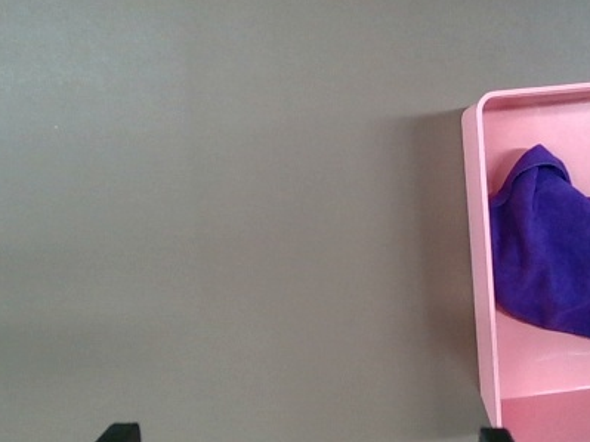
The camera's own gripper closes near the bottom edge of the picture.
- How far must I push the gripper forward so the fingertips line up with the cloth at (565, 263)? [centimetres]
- 37.3 cm ahead.
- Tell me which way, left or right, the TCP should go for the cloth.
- Easy: right.
